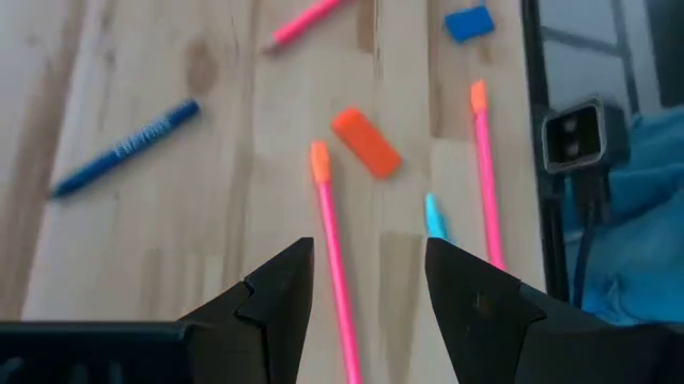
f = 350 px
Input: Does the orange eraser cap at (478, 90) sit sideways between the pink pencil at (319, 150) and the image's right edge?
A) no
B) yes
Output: B) yes
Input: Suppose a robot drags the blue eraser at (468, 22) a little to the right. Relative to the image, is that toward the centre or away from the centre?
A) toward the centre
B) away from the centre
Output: B) away from the centre
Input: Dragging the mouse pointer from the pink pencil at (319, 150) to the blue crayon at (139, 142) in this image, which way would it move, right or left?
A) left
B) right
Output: A) left
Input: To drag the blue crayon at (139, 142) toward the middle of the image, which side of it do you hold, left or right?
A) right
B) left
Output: A) right
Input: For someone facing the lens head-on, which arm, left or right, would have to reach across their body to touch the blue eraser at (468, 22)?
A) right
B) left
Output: A) right
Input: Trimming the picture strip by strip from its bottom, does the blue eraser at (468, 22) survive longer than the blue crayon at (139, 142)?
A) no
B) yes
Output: B) yes
